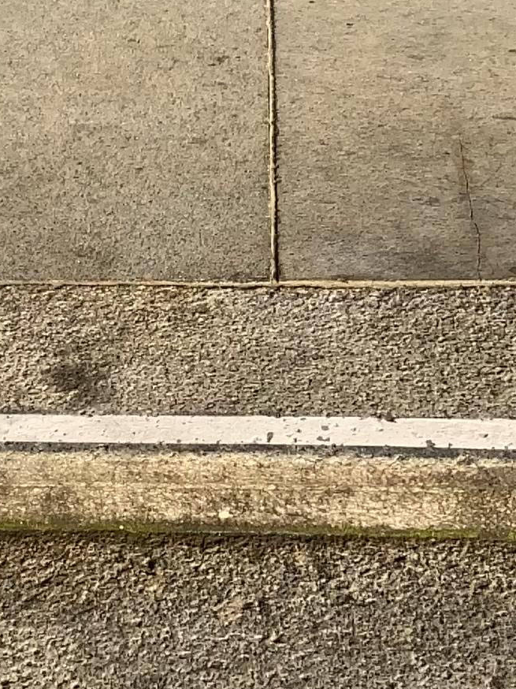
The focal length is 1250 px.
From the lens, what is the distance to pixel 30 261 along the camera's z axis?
1.60 metres

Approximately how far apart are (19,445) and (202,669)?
0.30 metres

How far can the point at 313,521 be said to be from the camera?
1.36 meters

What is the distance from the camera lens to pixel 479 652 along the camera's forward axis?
1.24 meters

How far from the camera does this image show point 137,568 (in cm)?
133

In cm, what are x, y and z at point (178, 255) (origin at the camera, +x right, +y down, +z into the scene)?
(-10, -11, 161)

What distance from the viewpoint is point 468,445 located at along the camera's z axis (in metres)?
1.29

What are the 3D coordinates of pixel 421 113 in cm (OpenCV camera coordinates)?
(25, -36, 197)

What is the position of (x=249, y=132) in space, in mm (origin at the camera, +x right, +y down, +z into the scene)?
(-14, -323, 1915)

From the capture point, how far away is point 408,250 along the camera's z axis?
1.63 m

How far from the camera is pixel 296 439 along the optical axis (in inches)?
51.0

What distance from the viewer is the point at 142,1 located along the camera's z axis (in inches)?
96.3

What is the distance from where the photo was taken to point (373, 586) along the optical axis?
1.31m
